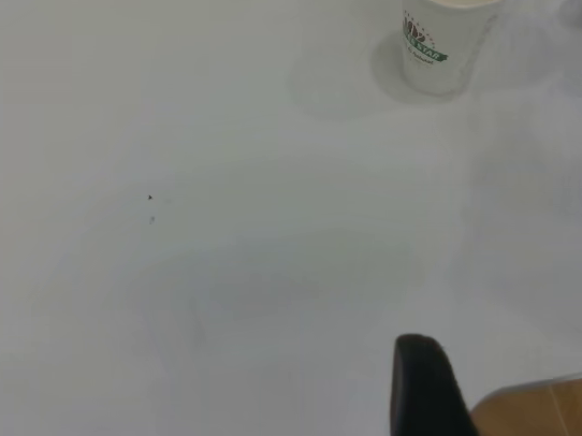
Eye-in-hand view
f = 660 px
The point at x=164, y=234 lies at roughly 54 cm from the camera.
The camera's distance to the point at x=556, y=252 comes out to 51 cm.
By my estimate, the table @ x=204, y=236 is 54 cm from the camera.
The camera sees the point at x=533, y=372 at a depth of 47 cm.
